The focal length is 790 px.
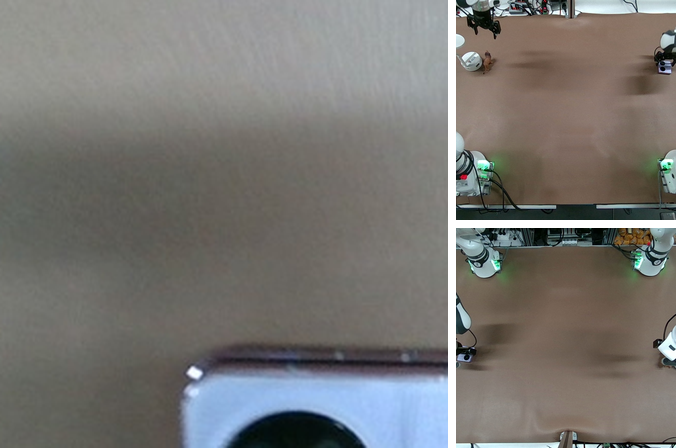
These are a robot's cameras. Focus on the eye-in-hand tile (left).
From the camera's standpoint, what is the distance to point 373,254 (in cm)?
15.9

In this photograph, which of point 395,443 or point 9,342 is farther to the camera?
point 9,342

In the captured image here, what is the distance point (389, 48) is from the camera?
152 mm

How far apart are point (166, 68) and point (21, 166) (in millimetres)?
35

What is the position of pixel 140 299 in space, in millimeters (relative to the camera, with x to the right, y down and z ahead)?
(-17, 16, 166)

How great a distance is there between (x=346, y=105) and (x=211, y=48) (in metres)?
0.03

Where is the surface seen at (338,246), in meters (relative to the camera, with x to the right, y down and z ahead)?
(0.023, 0.005, 0.159)

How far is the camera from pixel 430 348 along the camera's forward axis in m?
0.16

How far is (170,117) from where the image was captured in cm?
16.0

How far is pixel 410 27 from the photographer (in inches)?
5.95

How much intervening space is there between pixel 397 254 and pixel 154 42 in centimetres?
6.2

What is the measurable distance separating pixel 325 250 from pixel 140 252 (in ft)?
0.12

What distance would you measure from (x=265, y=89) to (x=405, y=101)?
1.08 inches

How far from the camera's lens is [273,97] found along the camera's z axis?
157 mm

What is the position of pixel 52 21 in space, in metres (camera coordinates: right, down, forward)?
(-0.031, -0.038, 0.160)

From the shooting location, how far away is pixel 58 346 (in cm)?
17.0

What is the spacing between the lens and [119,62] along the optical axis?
0.16m

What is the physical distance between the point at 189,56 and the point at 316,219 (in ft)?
0.13

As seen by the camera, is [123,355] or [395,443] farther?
[123,355]

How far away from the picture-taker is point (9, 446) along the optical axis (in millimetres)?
175
